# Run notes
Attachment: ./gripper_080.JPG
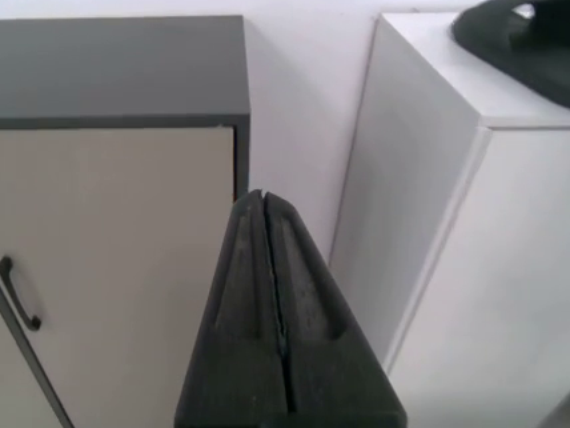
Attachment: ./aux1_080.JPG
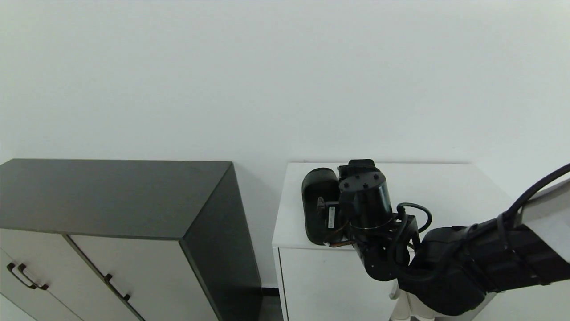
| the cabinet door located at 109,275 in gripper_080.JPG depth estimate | 34.2 cm |
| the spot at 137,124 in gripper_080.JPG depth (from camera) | 26.2 cm |
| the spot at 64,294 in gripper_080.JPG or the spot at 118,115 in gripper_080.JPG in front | the spot at 118,115 in gripper_080.JPG |
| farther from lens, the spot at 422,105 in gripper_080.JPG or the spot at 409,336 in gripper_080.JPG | the spot at 409,336 in gripper_080.JPG |
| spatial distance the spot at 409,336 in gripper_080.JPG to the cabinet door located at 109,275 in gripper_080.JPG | 29.0 cm |
